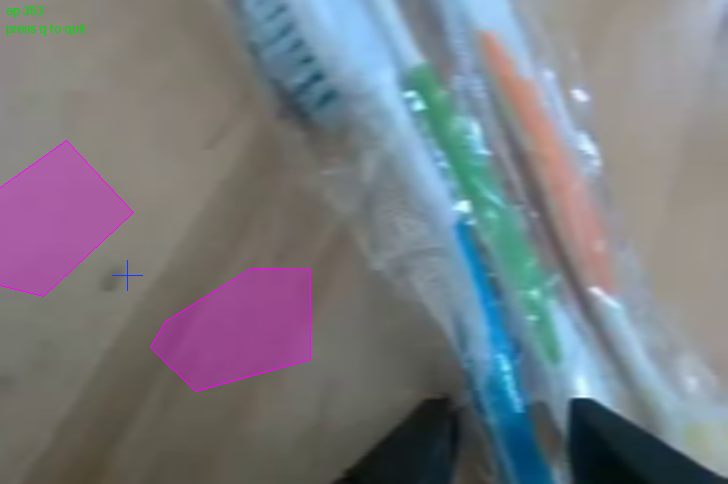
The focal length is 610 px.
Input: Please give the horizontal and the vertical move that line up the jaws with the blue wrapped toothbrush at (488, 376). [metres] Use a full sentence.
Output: The end effector points straight at the blue wrapped toothbrush at (488, 376) after shifting 0.003 m left and 0.008 m up.
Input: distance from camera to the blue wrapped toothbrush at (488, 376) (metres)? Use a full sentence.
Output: The blue wrapped toothbrush at (488, 376) is at a depth of 0.109 m.
